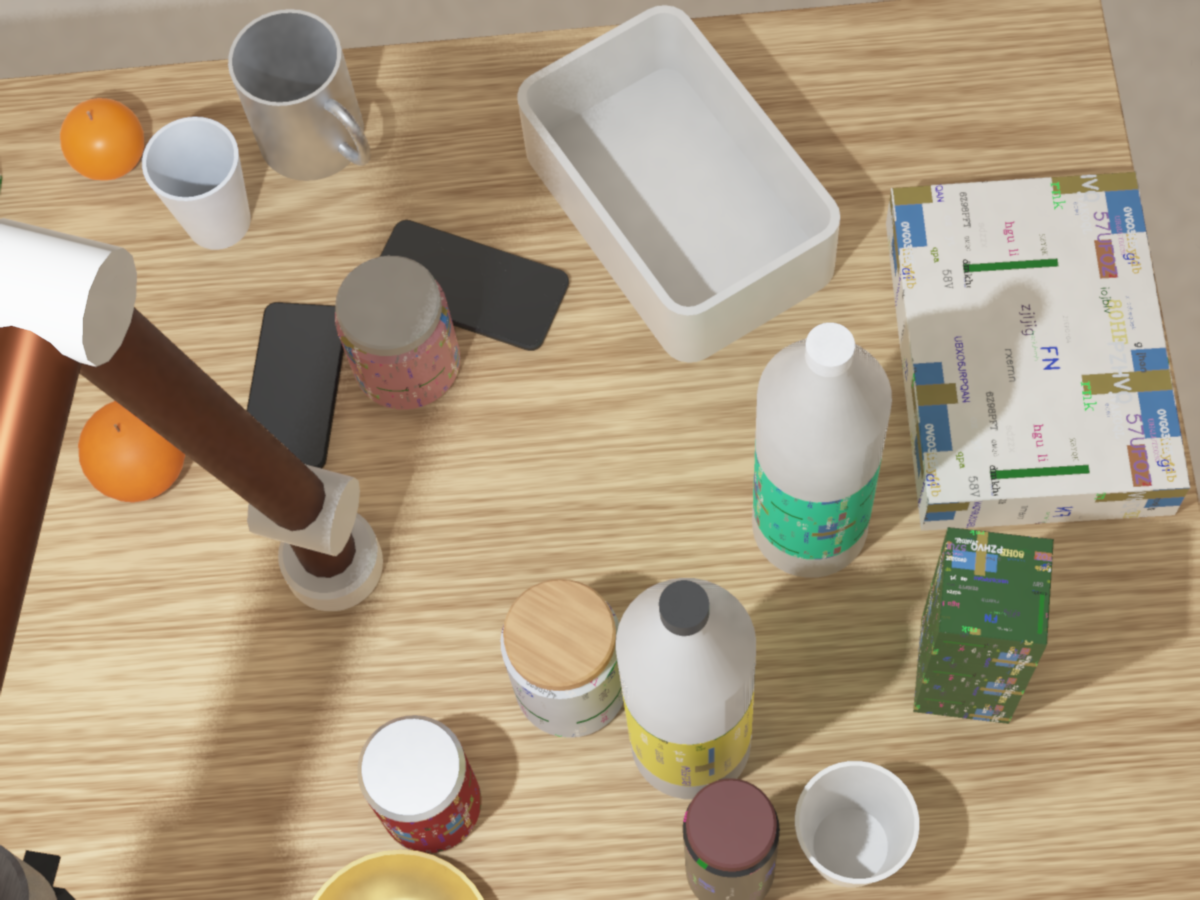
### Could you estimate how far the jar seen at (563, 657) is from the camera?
about 1.39 m

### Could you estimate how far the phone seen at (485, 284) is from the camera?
about 1.64 m

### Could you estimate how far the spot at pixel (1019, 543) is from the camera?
about 1.34 m

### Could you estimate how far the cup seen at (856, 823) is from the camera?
about 1.46 m

